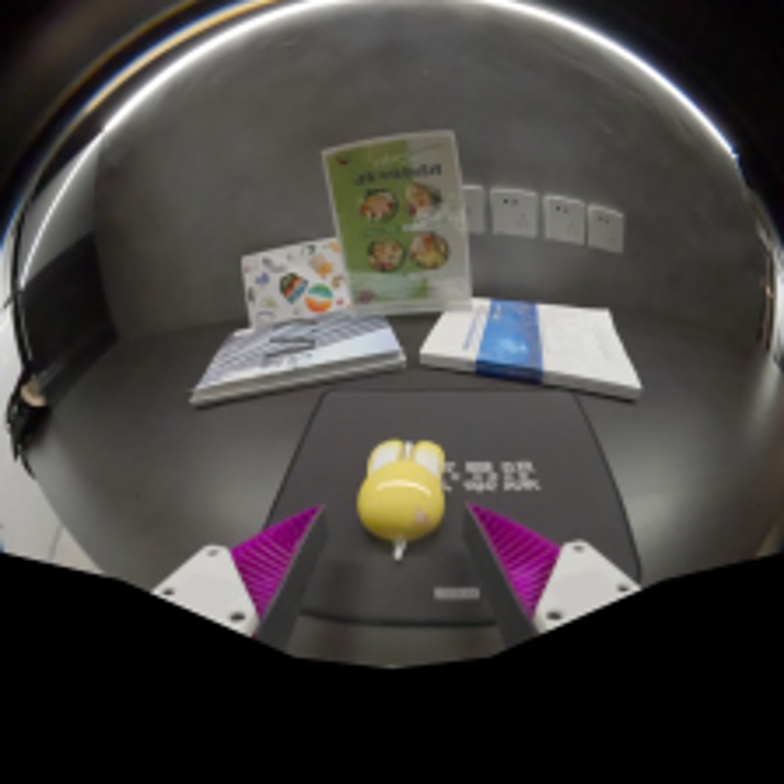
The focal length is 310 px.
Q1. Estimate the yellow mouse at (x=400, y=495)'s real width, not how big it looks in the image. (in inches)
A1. 2.2 inches

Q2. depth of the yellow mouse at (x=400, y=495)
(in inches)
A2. 7.3 inches

